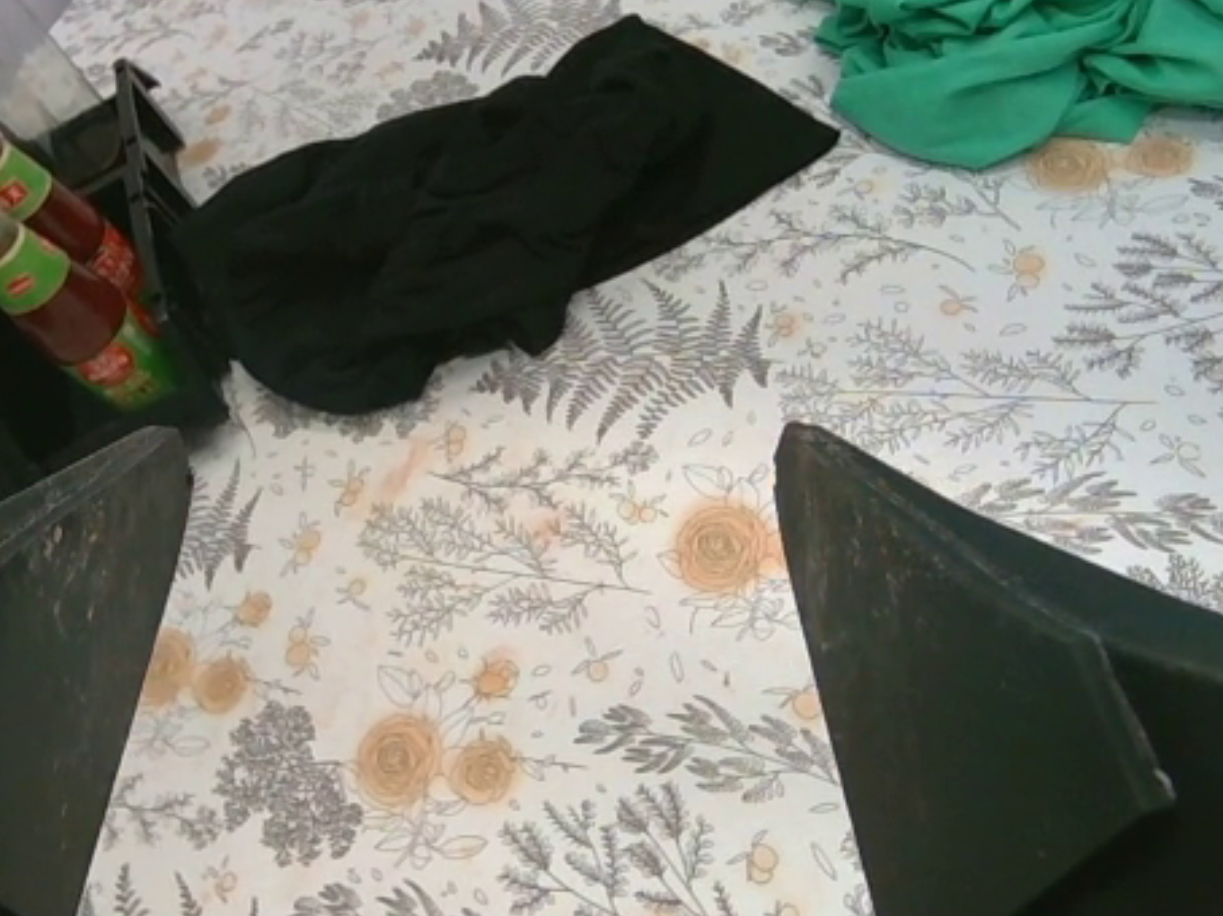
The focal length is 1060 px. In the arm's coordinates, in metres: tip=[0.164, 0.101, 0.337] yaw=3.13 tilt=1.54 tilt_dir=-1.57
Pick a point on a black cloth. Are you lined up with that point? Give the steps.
Black cloth: pixel (400, 249)
Going straight down, the gripper lands at: (791, 877)
Gap right in the picture ≈ -0.143 m
Gap up in the picture ≈ 0.291 m
Picture right, in the arm's axes = (cos(yaw), sin(yaw)) = (cos(3.13), sin(3.13)) = (-1.000, 0.012)
Picture up, in the arm's axes = (-sin(yaw), cos(yaw)) = (-0.012, -1.000)
Move = gap right * picture right + gap up * picture up = -0.143 * (-1.000, 0.012) + 0.291 * (-0.012, -1.000) = (0.140, -0.293) m
Target = tip + move = (0.164, 0.101) + (0.140, -0.293) = (0.304, -0.192) m
Length of the move = sqrt(0.140^2 + (-0.293)^2) = 0.325 m
Lined up (within 0.02 m)? 0.325 >= 0.02, so no
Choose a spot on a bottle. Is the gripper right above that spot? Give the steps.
Bottle: pixel (60, 303)
Going straight down, the gripper lands at: (791, 877)
Gap right in the picture ≈ -0.308 m
Gap up in the picture ≈ 0.260 m
Picture right, in the arm's axes = (cos(yaw), sin(yaw)) = (cos(3.13), sin(3.13)) = (-1.000, 0.012)
Picture up, in the arm's axes = (-sin(yaw), cos(yaw)) = (-0.012, -1.000)
Move = gap right * picture right + gap up * picture up = -0.308 * (-1.000, 0.012) + 0.260 * (-0.012, -1.000) = (0.305, -0.264) m
Target = tip + move = (0.164, 0.101) + (0.305, -0.264) = (0.469, -0.163) m
Length of the move = sqrt(0.305^2 + (-0.264)^2) = 0.403 m
Lined up (within 0.02 m)? 0.403 >= 0.02, so no
